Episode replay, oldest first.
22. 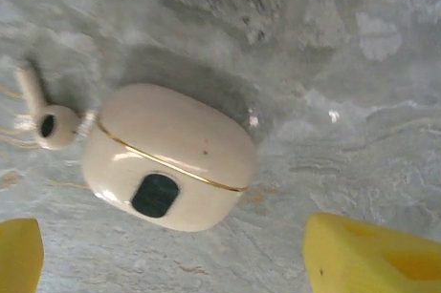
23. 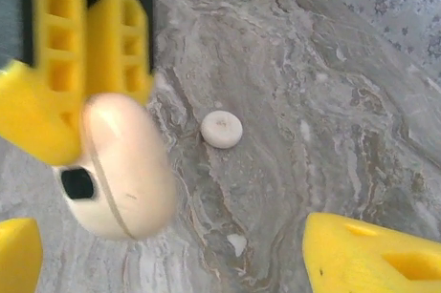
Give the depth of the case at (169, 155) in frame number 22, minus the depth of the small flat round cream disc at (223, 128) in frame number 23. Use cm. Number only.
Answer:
-33.0
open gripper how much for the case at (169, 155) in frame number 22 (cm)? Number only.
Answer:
5.0
